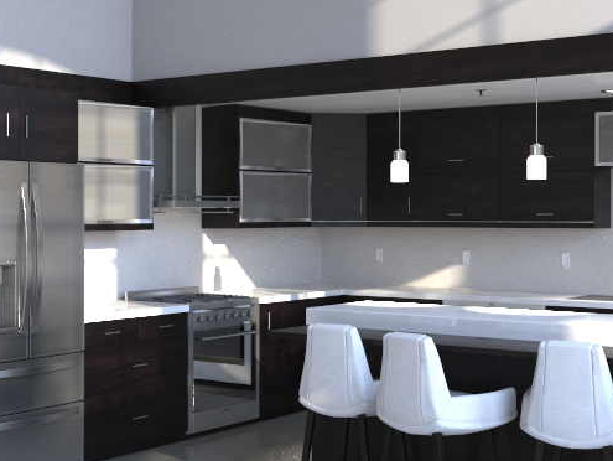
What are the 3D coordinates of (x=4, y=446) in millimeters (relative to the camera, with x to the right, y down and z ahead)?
(-1620, 1156, 5904)

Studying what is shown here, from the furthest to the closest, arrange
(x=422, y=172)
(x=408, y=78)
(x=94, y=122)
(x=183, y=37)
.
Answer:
(x=422, y=172) > (x=183, y=37) > (x=94, y=122) > (x=408, y=78)

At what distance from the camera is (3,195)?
587 cm

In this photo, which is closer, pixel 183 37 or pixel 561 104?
pixel 183 37

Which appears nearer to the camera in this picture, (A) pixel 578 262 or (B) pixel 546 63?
(B) pixel 546 63

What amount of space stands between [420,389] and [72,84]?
3.48 m

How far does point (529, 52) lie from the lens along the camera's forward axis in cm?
584

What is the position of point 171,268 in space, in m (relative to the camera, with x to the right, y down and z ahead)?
(-0.98, 0.27, 7.97)

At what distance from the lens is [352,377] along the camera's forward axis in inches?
206

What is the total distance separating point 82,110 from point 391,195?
2.87m

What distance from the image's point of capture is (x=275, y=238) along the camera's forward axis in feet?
29.5

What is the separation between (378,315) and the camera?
5768mm

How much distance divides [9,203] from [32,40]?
1451 millimetres

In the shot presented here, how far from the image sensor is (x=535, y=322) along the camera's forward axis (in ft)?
17.3

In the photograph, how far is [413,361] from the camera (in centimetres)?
486

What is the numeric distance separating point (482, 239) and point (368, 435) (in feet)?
10.4

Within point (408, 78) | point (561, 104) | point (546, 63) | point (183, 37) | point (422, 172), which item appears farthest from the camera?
point (422, 172)

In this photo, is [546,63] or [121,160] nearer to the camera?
[546,63]

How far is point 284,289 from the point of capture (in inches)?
337

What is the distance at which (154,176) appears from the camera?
7651 millimetres

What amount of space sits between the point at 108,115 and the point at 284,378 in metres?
2.35

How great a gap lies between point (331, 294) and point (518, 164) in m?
1.72

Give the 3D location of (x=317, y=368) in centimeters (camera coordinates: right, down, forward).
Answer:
(5, 66, 532)
